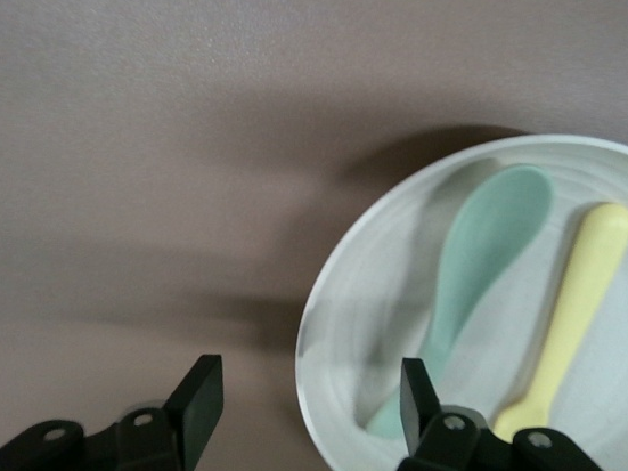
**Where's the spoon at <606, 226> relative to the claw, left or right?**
right

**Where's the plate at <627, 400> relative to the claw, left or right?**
right

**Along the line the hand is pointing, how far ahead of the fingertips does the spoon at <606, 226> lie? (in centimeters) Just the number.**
3.6

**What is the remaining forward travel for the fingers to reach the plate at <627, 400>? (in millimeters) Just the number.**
63

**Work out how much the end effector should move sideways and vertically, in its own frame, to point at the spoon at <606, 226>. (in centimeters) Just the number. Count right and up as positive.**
(13.0, 5.9)

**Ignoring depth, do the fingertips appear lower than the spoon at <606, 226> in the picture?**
yes

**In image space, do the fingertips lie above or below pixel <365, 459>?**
above

